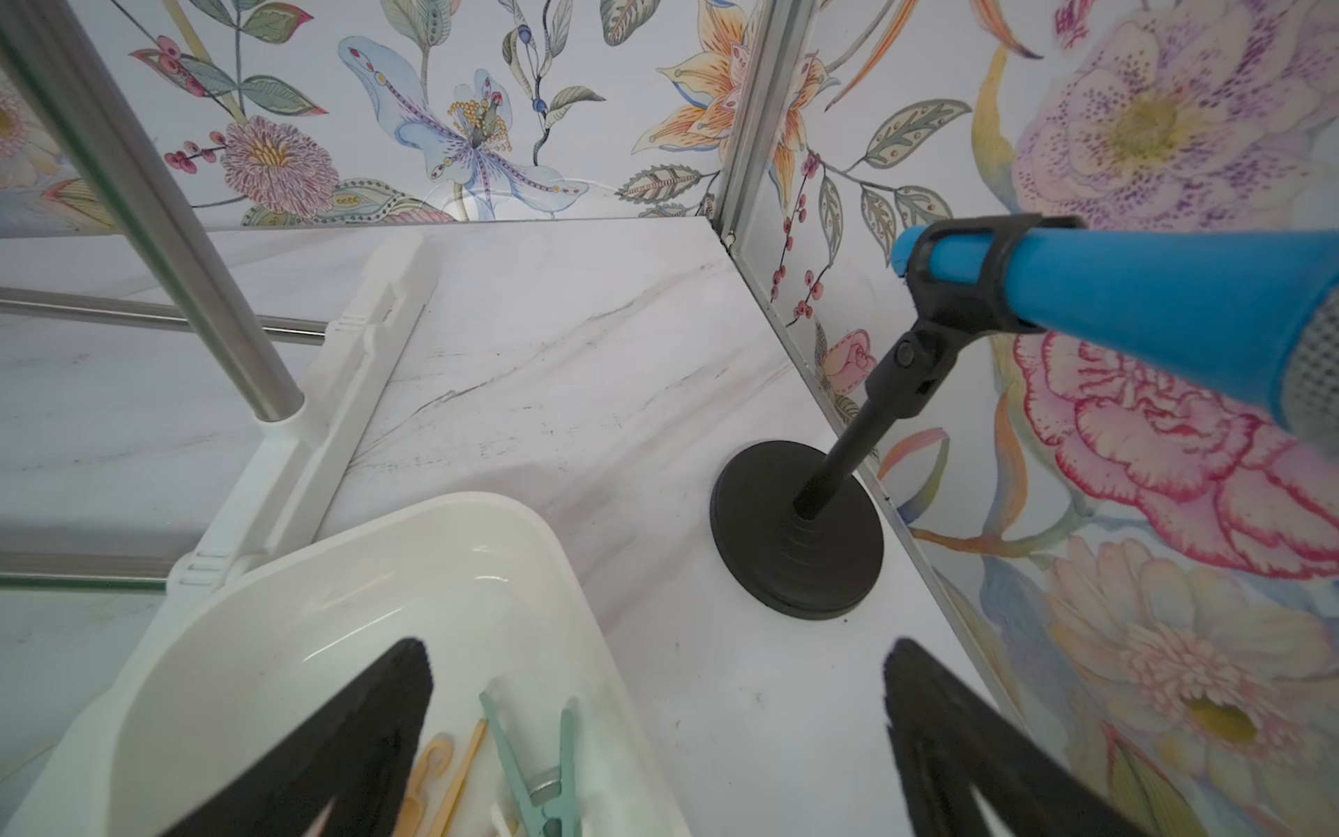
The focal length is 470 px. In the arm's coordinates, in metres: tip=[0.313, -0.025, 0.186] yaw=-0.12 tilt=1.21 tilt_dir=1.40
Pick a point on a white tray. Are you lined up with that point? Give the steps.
White tray: at (453, 573)
Going straight down, the gripper lands at: (611, 772)
Offset right in the picture ≈ -0.090 m
Offset up in the picture ≈ 0.078 m
Picture right, in the arm's axes = (cos(yaw), sin(yaw)) = (cos(-0.12), sin(-0.12)) = (0.993, -0.120)
Picture up, in the arm's axes = (-sin(yaw), cos(yaw)) = (0.120, 0.993)
Move = offset right · picture right + offset up · picture up = -0.090 · (0.993, -0.120) + 0.078 · (0.120, 0.993) = (-0.080, 0.088) m
Goal = tip + move = (0.313, -0.025) + (-0.080, 0.088) = (0.233, 0.063) m
Distance to move = √((-0.080)² + 0.088²) = 0.119 m
Lined up (within 0.02 m)? 0.119 ≥ 0.02, so no
